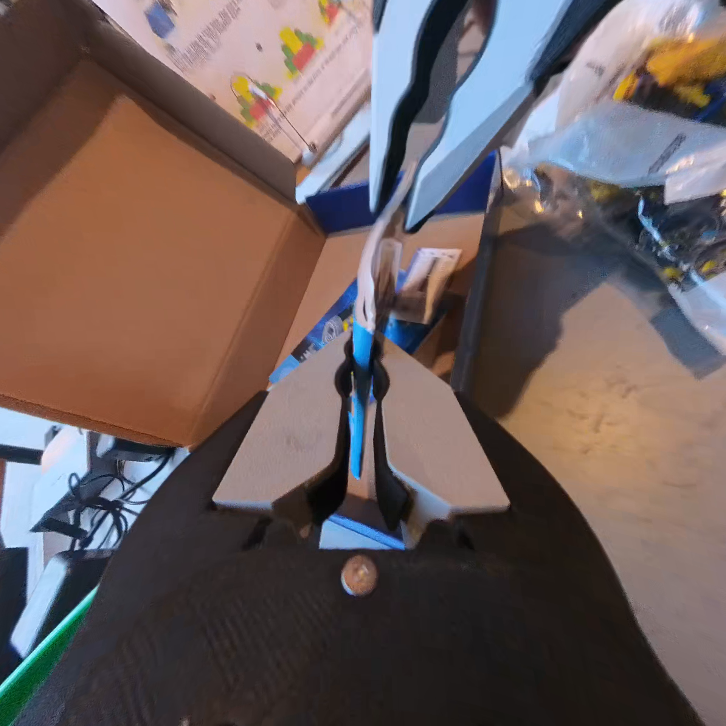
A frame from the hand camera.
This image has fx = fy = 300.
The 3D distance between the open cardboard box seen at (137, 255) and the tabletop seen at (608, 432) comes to 41 cm.
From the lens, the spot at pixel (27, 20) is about 22 cm away.
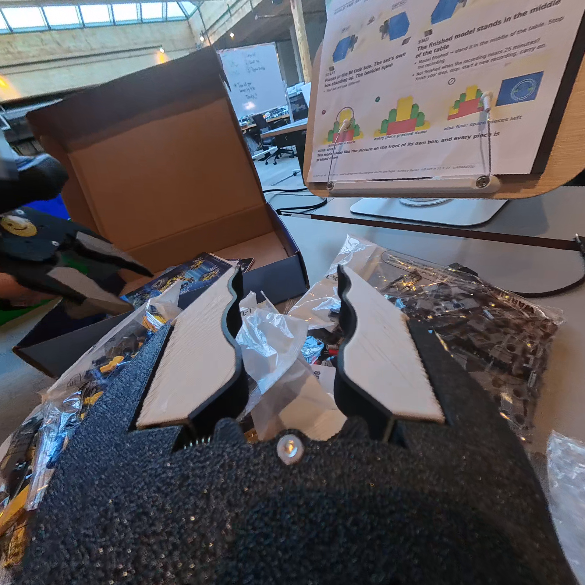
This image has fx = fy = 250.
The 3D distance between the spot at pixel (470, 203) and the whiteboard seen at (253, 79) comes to 347 cm.
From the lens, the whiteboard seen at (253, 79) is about 284 cm away.
